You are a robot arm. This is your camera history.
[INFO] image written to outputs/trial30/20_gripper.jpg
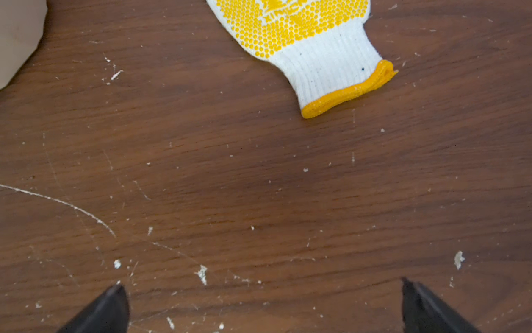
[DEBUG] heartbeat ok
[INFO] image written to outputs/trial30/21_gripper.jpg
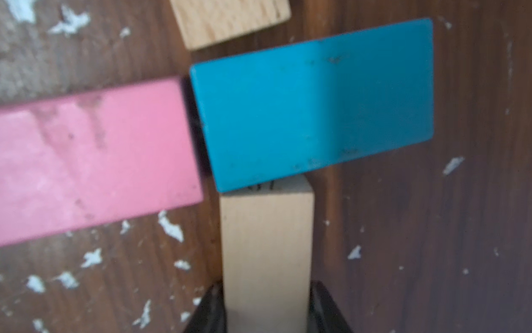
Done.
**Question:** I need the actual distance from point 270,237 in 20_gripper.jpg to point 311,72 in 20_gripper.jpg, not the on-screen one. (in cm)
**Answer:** It's about 11.3 centimeters.

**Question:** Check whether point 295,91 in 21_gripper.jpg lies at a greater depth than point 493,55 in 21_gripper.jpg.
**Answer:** nope

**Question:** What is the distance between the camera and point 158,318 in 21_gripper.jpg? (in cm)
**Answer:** It's about 9.6 centimeters away.

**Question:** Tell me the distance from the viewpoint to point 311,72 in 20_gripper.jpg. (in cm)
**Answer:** Point 311,72 in 20_gripper.jpg sits about 20.6 centimeters away.

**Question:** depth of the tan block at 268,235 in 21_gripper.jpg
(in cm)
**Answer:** Somewhere near 7.3 centimeters.

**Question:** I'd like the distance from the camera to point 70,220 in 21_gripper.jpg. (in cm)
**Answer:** 6.4 centimeters.

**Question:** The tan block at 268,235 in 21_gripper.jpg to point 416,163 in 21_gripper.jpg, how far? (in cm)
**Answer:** Just about 5.6 centimeters.

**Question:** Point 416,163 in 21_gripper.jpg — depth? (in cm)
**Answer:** 9.5 centimeters.

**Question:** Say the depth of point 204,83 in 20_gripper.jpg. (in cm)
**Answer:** I'd estimate 21.5 centimeters.

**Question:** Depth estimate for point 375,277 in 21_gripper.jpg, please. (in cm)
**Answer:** Close to 10.7 centimeters.

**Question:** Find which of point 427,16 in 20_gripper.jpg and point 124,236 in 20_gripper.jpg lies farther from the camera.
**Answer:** Point 427,16 in 20_gripper.jpg is the farther one.

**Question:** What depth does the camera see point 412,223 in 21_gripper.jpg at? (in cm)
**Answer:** Maybe 10.2 centimeters.

